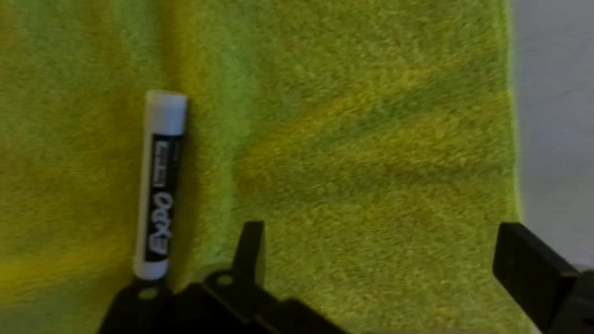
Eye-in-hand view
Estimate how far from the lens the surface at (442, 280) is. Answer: about 21.9 centimeters
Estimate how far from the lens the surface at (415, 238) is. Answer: about 21.5 centimeters
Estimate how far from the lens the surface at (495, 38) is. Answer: about 19.0 centimeters
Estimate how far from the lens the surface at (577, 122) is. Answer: about 19.6 centimeters
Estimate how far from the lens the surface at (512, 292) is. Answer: about 14.6 centimeters
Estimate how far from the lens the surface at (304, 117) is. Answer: about 20.7 centimeters
